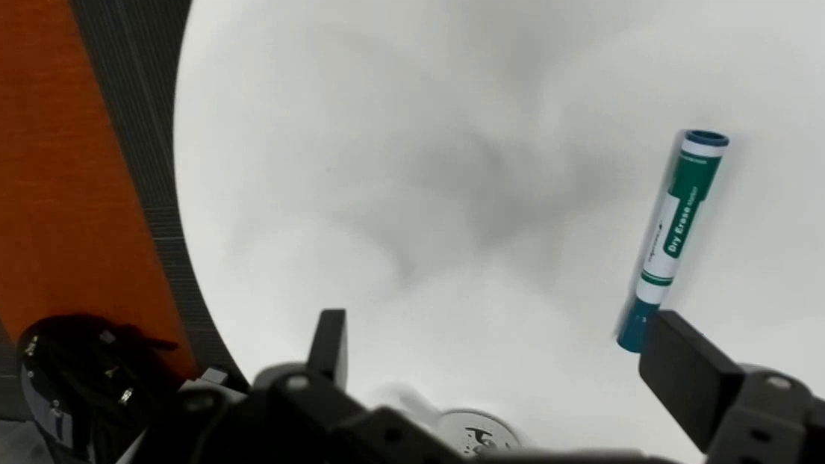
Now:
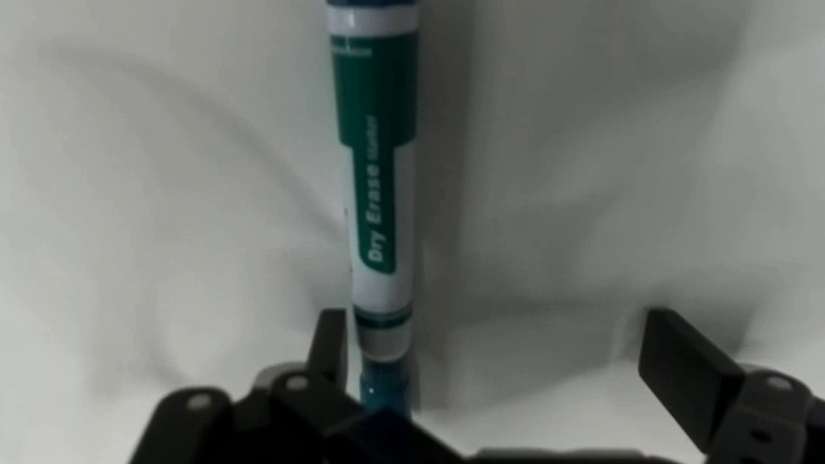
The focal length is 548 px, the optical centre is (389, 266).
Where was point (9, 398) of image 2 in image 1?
[401, 304]
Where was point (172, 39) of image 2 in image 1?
[587, 141]
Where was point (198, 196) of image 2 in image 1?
[566, 210]
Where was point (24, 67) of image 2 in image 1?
[509, 143]
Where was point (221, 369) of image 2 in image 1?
[535, 301]
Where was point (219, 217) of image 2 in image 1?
[572, 221]
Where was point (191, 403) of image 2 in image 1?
on the gripper
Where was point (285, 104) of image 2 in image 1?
[629, 175]
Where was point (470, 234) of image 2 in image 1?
[700, 245]
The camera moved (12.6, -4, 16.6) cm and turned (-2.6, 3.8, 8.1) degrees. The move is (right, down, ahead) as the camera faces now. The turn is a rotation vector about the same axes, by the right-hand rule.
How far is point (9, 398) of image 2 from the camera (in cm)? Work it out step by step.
In image 1: (401, 304)
Lens distortion: small
Without the rotation = (401, 304) rotated by (2.6, -3.8, -8.1) degrees = (368, 280)
Disparity in x = 368 − 9 = 359 px
Pixels from centre = 368 − 389 = -21 px
Depth = (focal length × move right − pixels from centre × move ahead) / disparity = (548 × 12.6 − (-21) × 16.6) / 359 = (6904.8 − (-348.6)) / 359 = 7253.4 / 359 = 20.2 cm
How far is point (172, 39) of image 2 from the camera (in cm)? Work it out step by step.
In image 1: (587, 141)
Lens distortion: small
Without the rotation = (587, 141) rotated by (2.6, -3.8, -8.1) degrees = (528, 93)
Disparity in x = 528 − 172 = 356 px
Pixels from centre = 528 − 389 = 139 px
Depth = (focal length × move right − pixels from centre × move ahead) / disparity = (548 × 12.6 − 139 × 16.6) / 356 = (6904.8 − 2307.4) / 356 = 4597.4 / 356 = 12.9 cm
